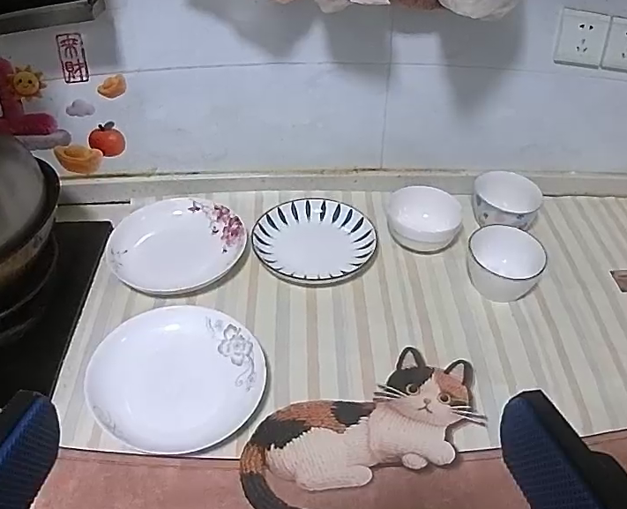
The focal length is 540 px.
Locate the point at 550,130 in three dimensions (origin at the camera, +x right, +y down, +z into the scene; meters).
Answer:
(0.392, -0.198, 0.807)

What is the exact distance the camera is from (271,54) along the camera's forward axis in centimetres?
71.1

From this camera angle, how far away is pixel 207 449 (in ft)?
1.745

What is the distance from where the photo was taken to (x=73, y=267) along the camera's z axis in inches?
28.65

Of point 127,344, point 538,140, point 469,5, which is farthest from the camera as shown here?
point 538,140

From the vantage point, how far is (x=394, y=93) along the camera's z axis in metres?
0.761

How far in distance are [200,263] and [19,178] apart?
0.277 metres

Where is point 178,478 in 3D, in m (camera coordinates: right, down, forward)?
(-0.133, 0.229, 0.501)

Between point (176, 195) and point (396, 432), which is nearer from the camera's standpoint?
point (396, 432)

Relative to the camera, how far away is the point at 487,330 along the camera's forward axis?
2.174ft

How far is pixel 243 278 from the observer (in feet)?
2.385

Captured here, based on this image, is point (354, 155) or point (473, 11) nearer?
point (473, 11)

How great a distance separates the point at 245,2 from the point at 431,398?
55.0 cm

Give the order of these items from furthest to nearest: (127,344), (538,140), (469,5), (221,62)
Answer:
(538,140) → (221,62) → (127,344) → (469,5)

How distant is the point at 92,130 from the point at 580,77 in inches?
30.47

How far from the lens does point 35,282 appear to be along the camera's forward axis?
2.044 feet

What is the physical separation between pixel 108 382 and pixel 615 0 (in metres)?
0.871

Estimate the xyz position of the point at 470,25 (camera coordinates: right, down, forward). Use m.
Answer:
(0.225, -0.319, 0.686)

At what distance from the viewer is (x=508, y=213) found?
2.471 ft

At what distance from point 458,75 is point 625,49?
0.290m

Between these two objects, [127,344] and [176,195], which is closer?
[127,344]

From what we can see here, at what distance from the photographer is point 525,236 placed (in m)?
0.711

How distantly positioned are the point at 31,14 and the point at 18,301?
0.361 metres
